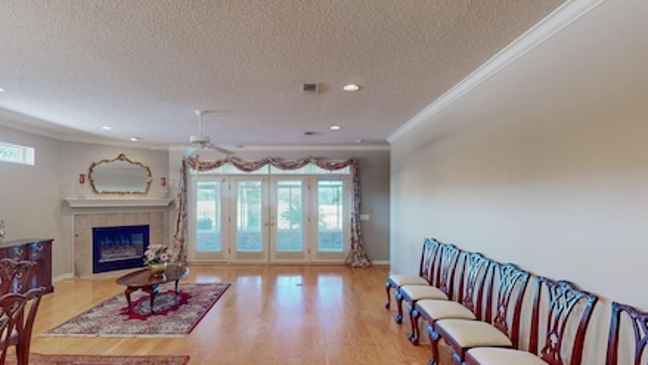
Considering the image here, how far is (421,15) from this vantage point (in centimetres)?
211

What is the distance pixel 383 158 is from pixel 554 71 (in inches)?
200

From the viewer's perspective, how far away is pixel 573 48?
82.8 inches

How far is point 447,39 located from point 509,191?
1.25m

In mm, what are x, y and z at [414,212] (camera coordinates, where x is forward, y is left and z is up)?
(5118, -1348, -470)

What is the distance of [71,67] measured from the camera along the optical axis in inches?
106

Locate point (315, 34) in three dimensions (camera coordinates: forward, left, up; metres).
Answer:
(2.29, 0.07, 1.00)

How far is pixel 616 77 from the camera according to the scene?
5.94 feet

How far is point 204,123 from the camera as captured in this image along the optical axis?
15.6 ft

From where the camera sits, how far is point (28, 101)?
11.7 ft

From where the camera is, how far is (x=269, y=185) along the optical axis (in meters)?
7.10

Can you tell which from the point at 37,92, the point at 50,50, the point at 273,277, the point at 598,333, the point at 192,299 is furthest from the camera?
the point at 273,277

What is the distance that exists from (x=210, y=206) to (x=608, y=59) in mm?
6636

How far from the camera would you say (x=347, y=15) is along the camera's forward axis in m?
2.08

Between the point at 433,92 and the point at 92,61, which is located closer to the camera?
the point at 92,61

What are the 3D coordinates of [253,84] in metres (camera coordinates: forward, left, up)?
(3.25, 0.72, 0.95)

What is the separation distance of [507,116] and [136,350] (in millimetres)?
3876

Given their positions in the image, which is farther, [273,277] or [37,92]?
[273,277]

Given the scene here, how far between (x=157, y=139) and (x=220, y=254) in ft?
8.90

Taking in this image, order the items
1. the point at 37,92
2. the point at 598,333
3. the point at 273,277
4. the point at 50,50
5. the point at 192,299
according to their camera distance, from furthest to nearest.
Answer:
the point at 273,277
the point at 192,299
the point at 37,92
the point at 50,50
the point at 598,333

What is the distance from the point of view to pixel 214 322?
3695 mm

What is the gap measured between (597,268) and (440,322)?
1108mm
